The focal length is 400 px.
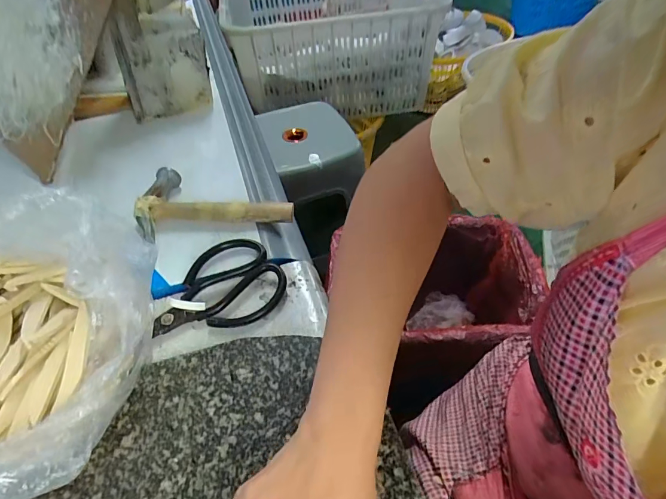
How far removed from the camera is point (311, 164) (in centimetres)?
101.7

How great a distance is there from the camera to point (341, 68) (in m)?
1.251

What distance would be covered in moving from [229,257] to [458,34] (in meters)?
1.852

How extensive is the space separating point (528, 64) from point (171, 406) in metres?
0.347

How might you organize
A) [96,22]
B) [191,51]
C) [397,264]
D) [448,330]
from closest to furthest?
1. [397,264]
2. [96,22]
3. [191,51]
4. [448,330]

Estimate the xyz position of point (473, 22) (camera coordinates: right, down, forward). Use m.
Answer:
(0.657, -1.067, 1.897)

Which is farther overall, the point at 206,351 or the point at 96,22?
the point at 96,22

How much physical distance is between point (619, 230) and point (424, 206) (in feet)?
0.397

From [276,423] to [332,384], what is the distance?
0.086 metres

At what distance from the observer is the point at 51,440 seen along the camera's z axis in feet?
0.797

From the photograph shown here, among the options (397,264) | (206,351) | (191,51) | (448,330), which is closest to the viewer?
(397,264)

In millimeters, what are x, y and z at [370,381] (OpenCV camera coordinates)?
(24, 84, 256)

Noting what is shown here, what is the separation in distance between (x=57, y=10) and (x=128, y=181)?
245mm

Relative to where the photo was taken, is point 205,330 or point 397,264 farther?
point 205,330

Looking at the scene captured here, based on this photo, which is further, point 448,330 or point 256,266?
point 448,330

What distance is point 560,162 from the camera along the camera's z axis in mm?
234

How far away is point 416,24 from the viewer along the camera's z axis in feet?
3.820

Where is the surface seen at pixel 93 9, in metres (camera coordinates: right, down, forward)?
(-0.294, -0.295, 0.497)

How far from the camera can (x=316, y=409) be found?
247mm

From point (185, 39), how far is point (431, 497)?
2.032 ft

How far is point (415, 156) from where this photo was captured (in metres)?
0.313

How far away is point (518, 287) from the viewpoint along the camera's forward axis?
35.19 inches

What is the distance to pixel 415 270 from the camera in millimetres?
289
